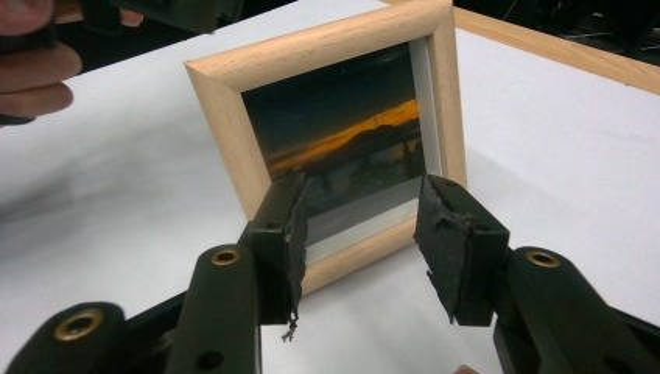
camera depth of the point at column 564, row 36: 63 in
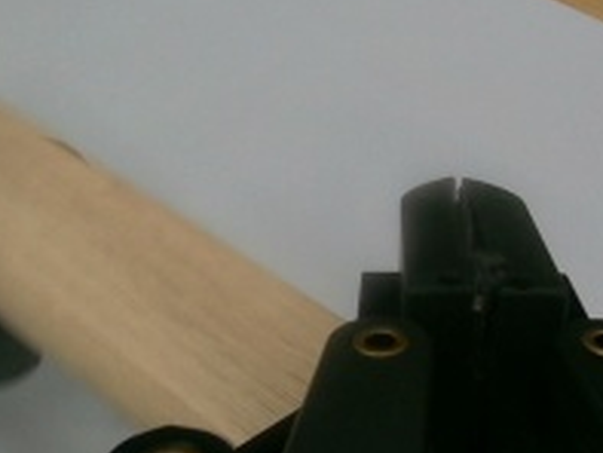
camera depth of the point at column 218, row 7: 15 in
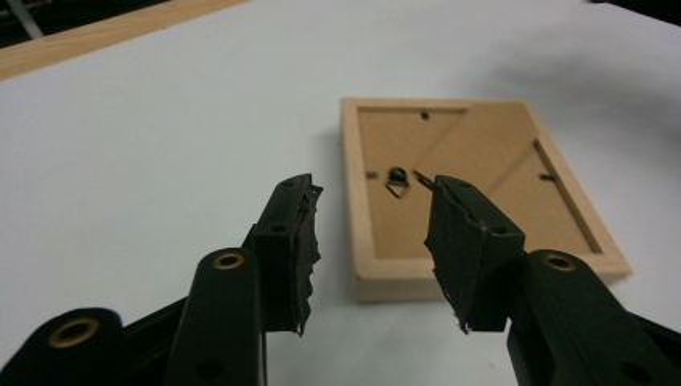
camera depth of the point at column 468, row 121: 8 in
